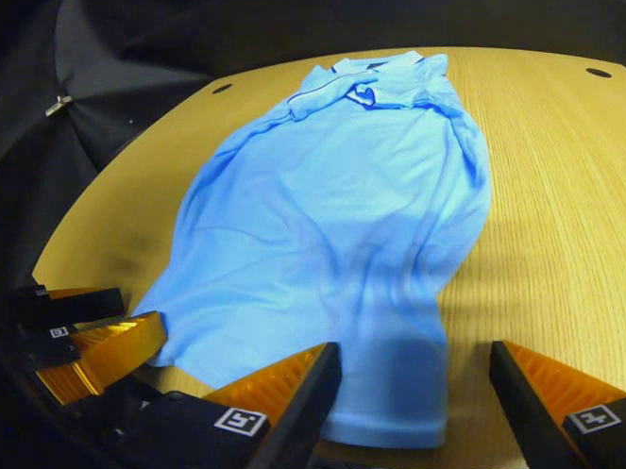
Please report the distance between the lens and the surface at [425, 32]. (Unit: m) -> 0.489 metres
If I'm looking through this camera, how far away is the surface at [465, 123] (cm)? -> 26.1 centimetres
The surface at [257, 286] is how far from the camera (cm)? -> 21.3 centimetres
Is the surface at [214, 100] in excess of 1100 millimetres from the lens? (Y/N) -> N
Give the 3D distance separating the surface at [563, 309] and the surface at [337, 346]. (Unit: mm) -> 134 millimetres
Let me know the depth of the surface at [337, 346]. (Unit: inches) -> 6.0 inches
